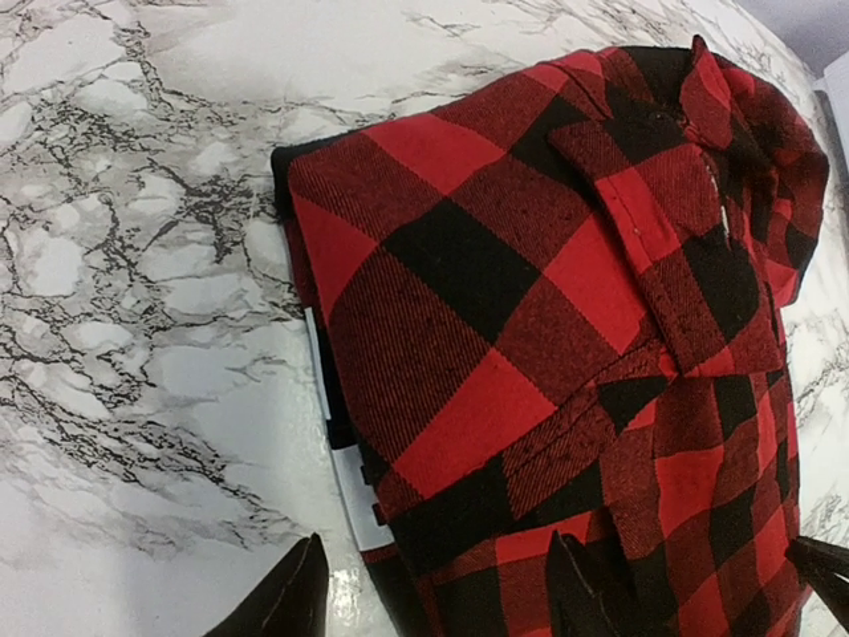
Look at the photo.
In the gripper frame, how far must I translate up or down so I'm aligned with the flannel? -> The flannel is 4.9 cm up.
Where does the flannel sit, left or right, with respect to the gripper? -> Should be right.
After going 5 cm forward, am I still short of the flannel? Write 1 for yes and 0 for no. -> 1
